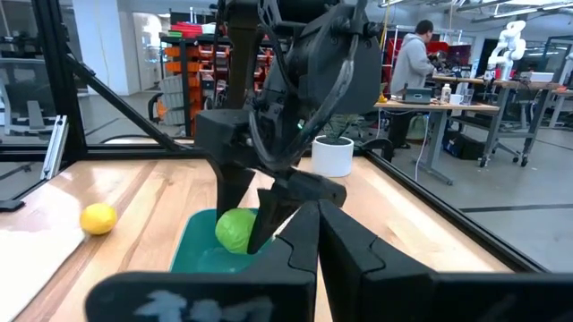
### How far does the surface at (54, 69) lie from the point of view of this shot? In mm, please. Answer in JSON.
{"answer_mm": 575}

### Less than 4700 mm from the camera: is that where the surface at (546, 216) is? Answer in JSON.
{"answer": true}

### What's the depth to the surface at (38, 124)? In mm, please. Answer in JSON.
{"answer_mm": 2237}

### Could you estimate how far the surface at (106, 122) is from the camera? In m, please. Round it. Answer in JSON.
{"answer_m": 3.29}

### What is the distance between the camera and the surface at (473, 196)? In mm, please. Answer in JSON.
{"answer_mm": 2536}

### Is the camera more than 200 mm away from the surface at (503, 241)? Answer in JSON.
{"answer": true}

